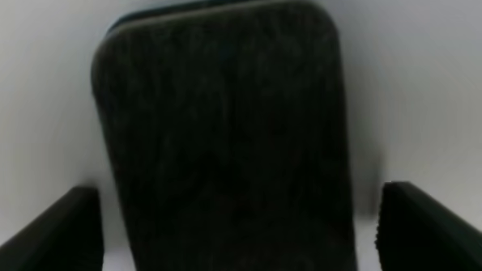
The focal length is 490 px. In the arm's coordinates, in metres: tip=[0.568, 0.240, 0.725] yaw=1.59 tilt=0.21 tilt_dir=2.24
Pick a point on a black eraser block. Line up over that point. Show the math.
Black eraser block: pixel (223, 143)
Where the gripper would land: (240, 200)
Error right in the image ≈ -0.006 m
Error up in the image ≈ 0.021 m
Image right, in the arm's axes = (cos(yaw), sin(yaw)) = (cos(1.59), sin(1.59)) = (-0.019, 1.000)
Image up, in the arm's axes = (-sin(yaw), cos(yaw)) = (-1.000, -0.019)
Move = error right · image right + error up · image up = -0.006 · (-0.019, 1.000) + 0.021 · (-1.000, -0.019) = (-0.021, -0.006) m
Goal = tip + move = (0.568, 0.240) + (-0.021, -0.006) = (0.547, 0.234) m
Length of the move = √((-0.021)² + (-0.006)²) = 0.022 m
Lined up already (within 0.02 m)? 0.022 ≥ 0.02, so no
